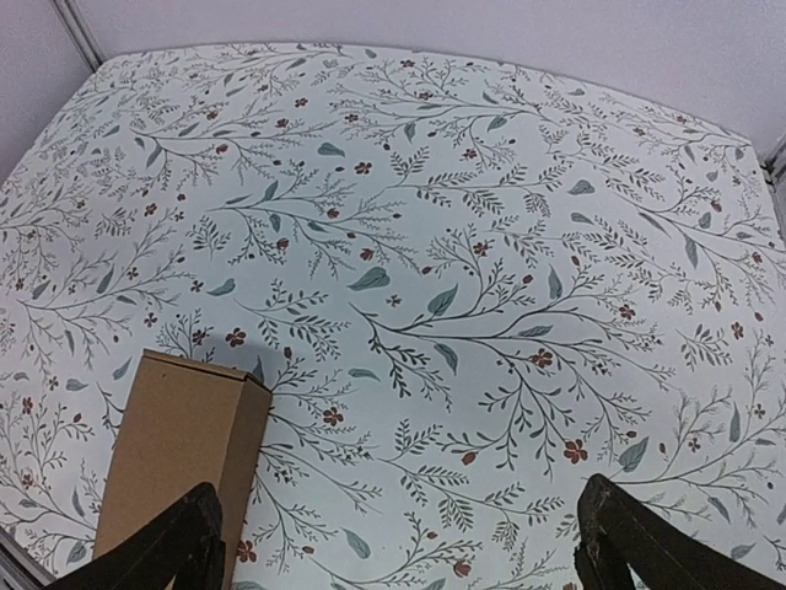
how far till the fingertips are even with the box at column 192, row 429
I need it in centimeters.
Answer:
12.0 cm
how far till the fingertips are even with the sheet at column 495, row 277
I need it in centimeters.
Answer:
25.0 cm
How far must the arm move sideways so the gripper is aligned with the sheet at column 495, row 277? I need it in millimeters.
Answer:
Right by 83 mm
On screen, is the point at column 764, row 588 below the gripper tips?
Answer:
Yes
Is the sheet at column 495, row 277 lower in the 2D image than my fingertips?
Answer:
No
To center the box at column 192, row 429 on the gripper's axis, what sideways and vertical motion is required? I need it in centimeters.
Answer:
Left by 13.2 cm, down by 9.5 cm
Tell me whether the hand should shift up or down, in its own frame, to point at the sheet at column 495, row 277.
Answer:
Down
